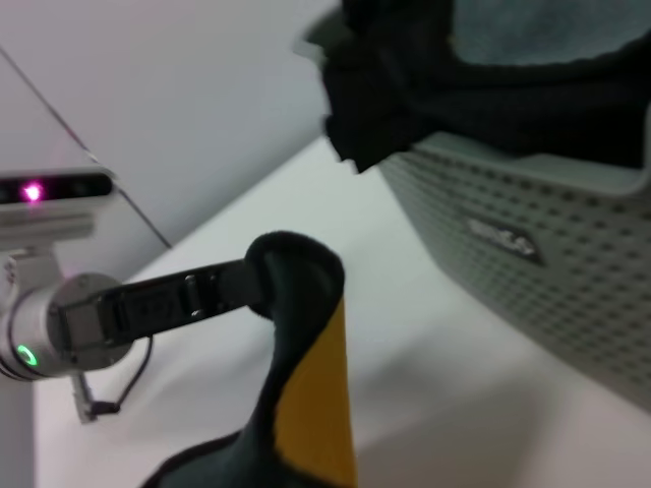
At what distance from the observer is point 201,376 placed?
545 millimetres

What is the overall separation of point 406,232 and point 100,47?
415 millimetres

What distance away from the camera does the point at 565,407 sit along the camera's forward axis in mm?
344

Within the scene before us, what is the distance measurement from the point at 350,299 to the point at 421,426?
0.161m

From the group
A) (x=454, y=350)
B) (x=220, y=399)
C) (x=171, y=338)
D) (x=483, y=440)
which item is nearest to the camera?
(x=483, y=440)

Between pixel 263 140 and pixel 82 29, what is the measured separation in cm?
24.8

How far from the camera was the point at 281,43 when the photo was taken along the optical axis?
2.556 feet

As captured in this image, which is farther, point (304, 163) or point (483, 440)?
point (304, 163)

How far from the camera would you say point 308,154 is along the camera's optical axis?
0.801 m

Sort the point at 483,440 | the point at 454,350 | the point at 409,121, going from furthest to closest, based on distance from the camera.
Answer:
the point at 454,350, the point at 483,440, the point at 409,121

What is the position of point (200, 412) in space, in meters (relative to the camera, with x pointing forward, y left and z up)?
(0.506, 0.107, -0.136)

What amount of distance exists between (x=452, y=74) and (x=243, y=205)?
57.6 centimetres

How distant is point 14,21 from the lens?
0.656m

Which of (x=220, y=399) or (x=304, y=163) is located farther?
(x=304, y=163)

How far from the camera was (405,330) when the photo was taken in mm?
459

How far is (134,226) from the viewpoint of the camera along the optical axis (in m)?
0.795

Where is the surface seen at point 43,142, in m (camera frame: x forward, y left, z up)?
(0.717, 0.333, 0.119)

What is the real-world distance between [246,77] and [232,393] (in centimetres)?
43.3

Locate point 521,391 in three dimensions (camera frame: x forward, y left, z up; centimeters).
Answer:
(36.6, -11.2, -8.6)

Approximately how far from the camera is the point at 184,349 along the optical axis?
595 millimetres

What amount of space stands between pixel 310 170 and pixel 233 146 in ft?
0.386

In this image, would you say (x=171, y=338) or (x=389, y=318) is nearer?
(x=389, y=318)

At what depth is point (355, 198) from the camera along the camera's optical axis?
658 mm
